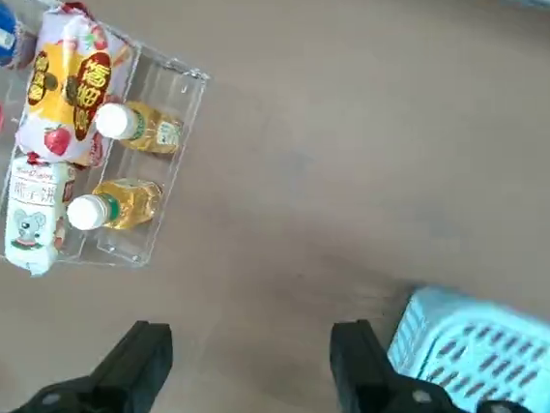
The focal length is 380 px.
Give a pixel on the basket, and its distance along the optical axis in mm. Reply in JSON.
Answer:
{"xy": [487, 358], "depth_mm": 569}

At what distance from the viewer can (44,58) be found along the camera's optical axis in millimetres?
407

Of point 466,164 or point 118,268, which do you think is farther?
point 118,268

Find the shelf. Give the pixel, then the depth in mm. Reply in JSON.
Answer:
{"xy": [173, 80], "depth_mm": 569}

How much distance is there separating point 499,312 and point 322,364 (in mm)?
299

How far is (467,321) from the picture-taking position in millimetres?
390

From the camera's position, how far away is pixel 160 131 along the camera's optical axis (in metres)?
0.505

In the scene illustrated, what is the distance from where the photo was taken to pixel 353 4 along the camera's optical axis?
53.4cm

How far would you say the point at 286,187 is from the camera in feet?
1.875

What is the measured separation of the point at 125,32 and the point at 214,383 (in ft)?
1.890

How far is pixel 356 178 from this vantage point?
56.1cm

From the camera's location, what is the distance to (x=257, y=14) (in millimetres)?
547

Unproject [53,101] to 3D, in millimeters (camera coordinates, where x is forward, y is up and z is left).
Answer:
(411, 116, 243)

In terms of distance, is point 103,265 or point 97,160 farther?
point 103,265

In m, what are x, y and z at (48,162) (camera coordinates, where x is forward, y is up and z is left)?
(0.430, 0.050, 0.261)

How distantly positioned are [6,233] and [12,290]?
0.255m

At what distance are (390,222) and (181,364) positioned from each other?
41.1cm

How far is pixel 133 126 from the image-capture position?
439 millimetres

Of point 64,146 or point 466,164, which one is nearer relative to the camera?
point 64,146
